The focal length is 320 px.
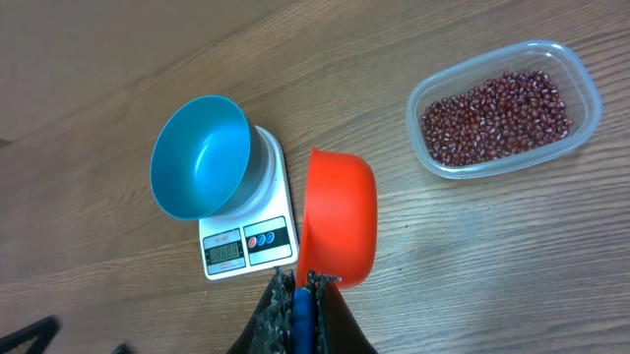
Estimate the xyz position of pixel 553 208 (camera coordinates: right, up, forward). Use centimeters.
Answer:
(25.0, -3.5, 32.9)

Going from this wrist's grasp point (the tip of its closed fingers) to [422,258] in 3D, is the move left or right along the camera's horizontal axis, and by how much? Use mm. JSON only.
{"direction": "right", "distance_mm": 128}

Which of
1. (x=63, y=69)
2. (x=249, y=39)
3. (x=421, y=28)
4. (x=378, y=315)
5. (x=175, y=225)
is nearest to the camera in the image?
(x=378, y=315)

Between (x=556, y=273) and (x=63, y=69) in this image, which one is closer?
(x=556, y=273)

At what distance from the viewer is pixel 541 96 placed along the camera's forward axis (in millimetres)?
318

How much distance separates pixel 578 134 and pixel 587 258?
4.92 inches

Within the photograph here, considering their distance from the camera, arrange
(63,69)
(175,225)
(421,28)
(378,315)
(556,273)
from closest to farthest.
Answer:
(556,273), (378,315), (421,28), (175,225), (63,69)

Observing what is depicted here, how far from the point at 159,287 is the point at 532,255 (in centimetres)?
52.1

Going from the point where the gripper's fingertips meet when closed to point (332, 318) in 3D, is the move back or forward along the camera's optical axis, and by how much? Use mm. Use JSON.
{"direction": "back", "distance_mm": 29}

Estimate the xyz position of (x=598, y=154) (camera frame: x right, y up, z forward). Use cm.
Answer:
(29.4, 2.1, 32.5)

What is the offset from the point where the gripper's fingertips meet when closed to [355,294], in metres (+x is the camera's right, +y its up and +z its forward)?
(0.053, -0.110, 0.294)

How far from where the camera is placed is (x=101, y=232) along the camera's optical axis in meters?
0.610

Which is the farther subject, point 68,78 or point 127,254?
point 68,78

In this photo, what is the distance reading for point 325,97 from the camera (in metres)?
0.478

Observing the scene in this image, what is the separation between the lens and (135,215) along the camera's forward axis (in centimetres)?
58.3

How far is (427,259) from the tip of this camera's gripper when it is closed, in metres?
0.307

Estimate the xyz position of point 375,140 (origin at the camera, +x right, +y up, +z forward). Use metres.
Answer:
(0.084, 0.047, 0.428)

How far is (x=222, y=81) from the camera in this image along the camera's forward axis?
0.578 m

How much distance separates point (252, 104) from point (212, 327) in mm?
349

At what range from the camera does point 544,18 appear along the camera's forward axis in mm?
379

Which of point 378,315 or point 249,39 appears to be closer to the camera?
point 378,315

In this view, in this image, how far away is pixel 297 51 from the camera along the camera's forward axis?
52.3 cm

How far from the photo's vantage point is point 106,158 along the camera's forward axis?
0.663 m

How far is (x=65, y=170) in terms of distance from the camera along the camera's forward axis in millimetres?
716

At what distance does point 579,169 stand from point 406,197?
17.7 cm

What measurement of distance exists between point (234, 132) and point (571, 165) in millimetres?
411

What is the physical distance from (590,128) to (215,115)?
422 millimetres
